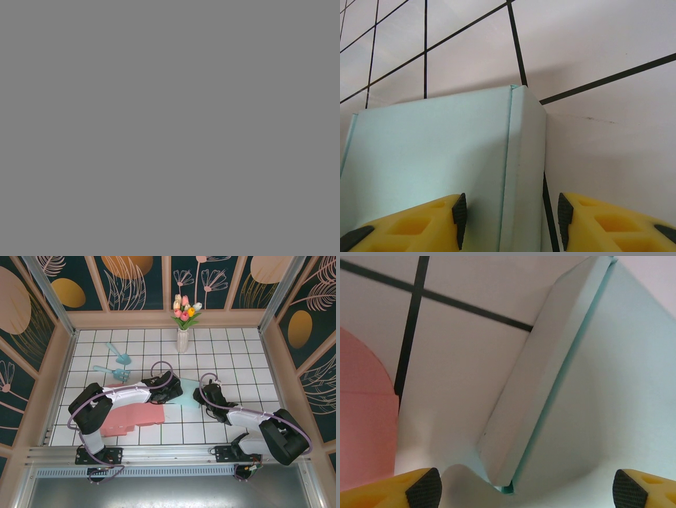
Is the box at pixel (617, 400) positioned less than 0.09 m from the arm's fingertips?
=> yes
how far is the pink sheet at pixel (363, 418) off the gripper centerline, left or right?
=> Best guess: 0.069 m left.
At what distance from the camera does the pink sheet at pixel (363, 418) appear?
=> About 0.095 m.
